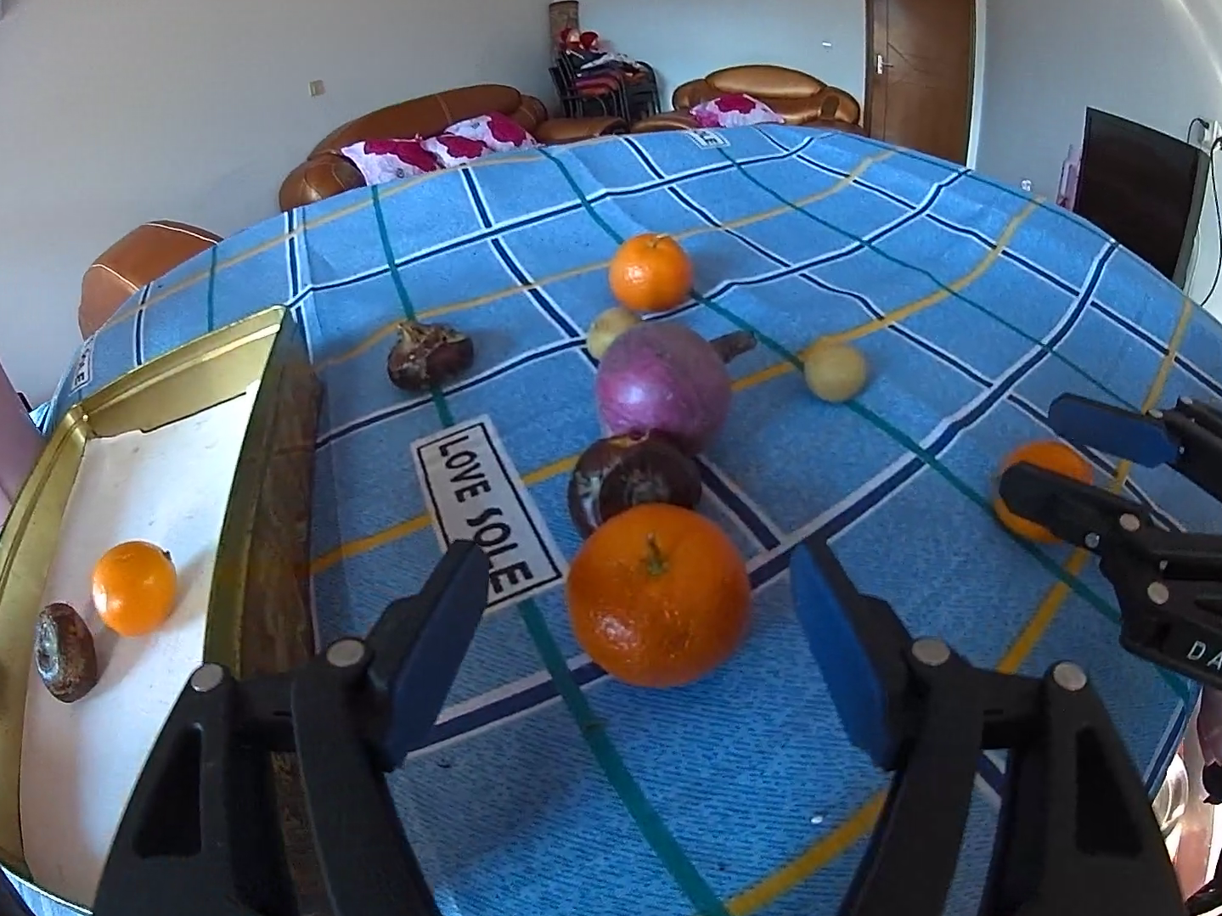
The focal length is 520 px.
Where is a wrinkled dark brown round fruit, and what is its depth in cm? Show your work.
Location: (640, 468)
Edges: (567, 494), (693, 461)
Size in the image = sqrt((693 - 567)^2 + (494 - 461)^2) = 130 px
Real size: about 4.0 cm
Distance = focal length * real size / size in the image = 520 * 4.0 / 130 = 16.0 cm
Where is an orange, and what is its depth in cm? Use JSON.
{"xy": [659, 590], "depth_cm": 11.3}
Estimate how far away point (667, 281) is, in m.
0.27
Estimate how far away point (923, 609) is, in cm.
13.6
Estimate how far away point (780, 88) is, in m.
3.07
